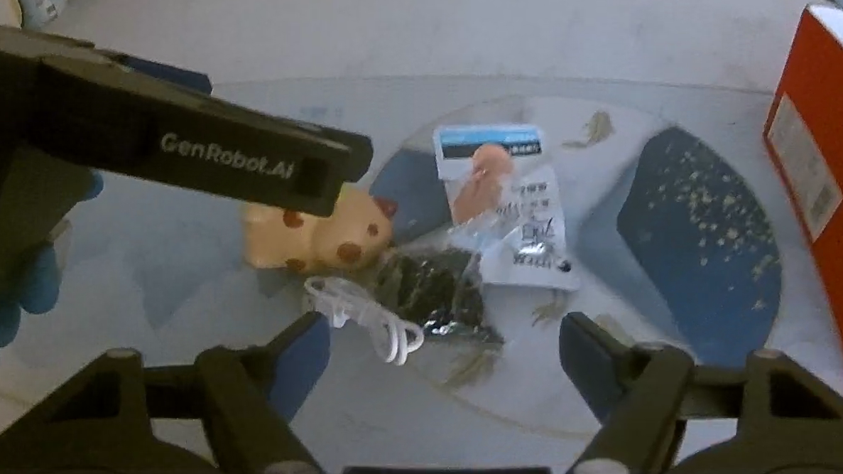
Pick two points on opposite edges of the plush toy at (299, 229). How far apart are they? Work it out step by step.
Real size ≈ 7.1 cm
Opposite edges: (244, 233), (391, 225)
Size in the image = sqrt((391 - 244)^2 + (233 - 225)^2) = 147 px
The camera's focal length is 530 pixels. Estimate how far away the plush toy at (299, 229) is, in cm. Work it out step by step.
Depth = focal length * real size / size in the image = 530 * 7.1 / 147 = 25.6 cm
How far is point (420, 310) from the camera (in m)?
0.22
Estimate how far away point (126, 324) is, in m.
0.24
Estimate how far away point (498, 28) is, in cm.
44.9
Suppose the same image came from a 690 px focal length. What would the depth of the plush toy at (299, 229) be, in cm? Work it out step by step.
Depth = focal length * real size / size in the image = 690 * 7.1 / 147 = 33.3 cm
